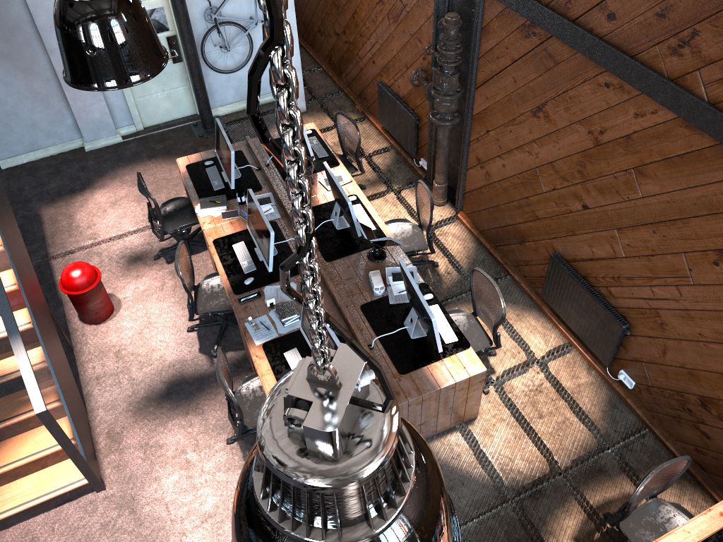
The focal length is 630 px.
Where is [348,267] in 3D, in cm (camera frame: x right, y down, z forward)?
(-13, -3, 605)

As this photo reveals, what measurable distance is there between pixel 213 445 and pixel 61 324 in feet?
7.72

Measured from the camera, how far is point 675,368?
507 cm

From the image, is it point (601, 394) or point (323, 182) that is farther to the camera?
point (323, 182)

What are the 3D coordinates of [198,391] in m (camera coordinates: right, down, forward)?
(-1.56, 1.15, 6.01)

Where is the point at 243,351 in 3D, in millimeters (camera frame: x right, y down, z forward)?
(-1193, 808, 6315)

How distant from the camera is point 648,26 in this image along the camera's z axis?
13.7 ft

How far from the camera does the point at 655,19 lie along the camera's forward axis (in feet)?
13.5

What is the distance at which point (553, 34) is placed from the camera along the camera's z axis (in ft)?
16.3

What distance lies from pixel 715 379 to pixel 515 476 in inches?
69.1

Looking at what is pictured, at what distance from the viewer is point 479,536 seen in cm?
498

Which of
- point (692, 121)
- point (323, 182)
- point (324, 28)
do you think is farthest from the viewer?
point (324, 28)

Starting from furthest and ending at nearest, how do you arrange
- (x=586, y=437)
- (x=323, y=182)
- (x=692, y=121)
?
(x=323, y=182), (x=586, y=437), (x=692, y=121)

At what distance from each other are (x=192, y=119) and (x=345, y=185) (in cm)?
358

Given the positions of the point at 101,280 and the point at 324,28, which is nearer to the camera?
the point at 101,280

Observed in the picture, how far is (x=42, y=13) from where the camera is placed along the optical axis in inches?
296

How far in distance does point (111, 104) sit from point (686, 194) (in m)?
7.46

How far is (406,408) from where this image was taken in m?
5.06

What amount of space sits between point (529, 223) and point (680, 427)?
2.30m

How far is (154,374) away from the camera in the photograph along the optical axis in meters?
6.16

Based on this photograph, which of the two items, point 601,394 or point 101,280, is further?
point 101,280

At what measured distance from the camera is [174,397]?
596 centimetres

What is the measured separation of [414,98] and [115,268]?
4091 millimetres
